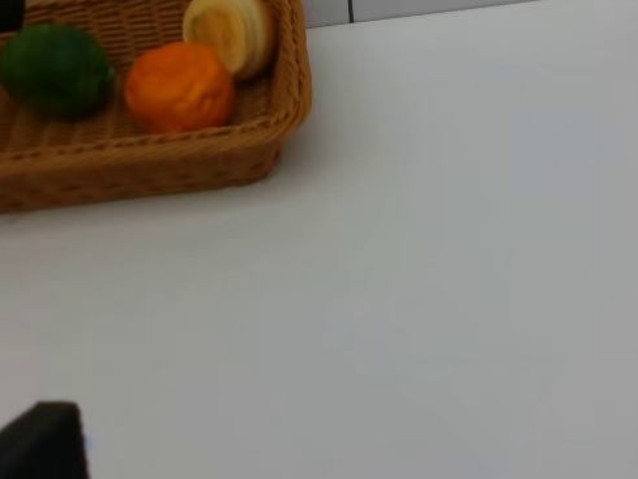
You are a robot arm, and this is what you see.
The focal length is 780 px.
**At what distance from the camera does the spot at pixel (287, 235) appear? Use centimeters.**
Approximately 51.3 centimetres.

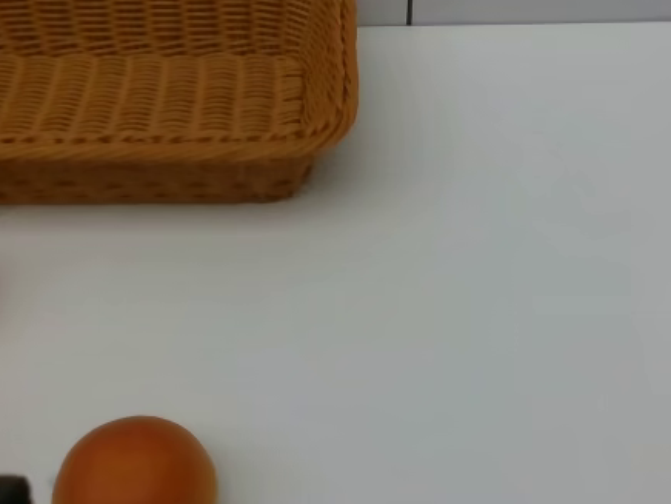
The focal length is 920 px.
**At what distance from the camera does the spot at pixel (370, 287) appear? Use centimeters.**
Approximately 50.5 centimetres.

